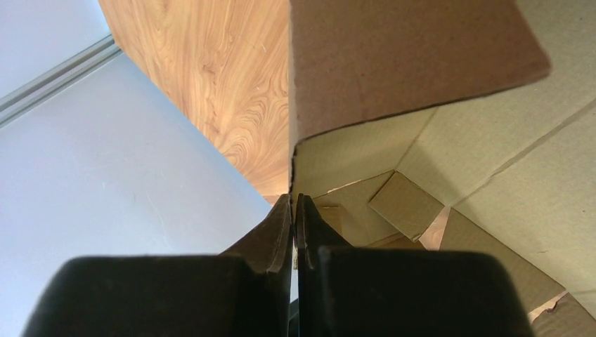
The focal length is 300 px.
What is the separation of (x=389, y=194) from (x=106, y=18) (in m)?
0.578

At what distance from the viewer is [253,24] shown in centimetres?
24.1

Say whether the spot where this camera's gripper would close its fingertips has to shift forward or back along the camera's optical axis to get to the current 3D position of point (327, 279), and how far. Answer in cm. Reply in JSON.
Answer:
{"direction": "back", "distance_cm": 11.6}

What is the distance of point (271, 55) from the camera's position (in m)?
0.255

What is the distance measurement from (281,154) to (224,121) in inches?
4.90

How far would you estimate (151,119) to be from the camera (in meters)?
0.660

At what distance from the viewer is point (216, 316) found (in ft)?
0.098

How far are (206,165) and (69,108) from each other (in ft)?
0.973

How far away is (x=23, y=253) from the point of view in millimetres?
557

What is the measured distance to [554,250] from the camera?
0.604 feet

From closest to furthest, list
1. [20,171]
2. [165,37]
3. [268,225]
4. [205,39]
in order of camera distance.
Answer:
[268,225] < [205,39] < [165,37] < [20,171]

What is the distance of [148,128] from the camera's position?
656 mm

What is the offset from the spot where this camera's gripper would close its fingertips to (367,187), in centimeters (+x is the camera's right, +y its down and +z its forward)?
(6.0, -0.3, 7.8)

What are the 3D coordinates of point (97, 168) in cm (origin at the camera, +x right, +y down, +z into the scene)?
(-40.6, 0.3, 61.5)

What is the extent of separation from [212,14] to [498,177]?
0.860 feet

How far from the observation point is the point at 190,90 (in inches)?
18.95

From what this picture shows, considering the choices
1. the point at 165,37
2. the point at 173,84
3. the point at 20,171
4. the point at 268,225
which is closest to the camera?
the point at 268,225

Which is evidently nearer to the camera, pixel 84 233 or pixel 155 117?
pixel 84 233

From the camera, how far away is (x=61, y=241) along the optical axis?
1.896 ft

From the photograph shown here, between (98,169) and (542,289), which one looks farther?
(98,169)

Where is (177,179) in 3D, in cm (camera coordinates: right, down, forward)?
(-25.8, 2.8, 66.1)

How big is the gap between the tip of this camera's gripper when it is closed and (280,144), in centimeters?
23.7

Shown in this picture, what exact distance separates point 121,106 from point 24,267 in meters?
0.353

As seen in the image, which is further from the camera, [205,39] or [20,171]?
[20,171]

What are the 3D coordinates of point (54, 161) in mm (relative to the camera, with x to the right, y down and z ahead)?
(-477, -10, 592)

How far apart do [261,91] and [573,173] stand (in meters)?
0.254

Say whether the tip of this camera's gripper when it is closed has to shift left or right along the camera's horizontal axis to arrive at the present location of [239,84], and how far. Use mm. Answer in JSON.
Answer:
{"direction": "left", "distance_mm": 57}
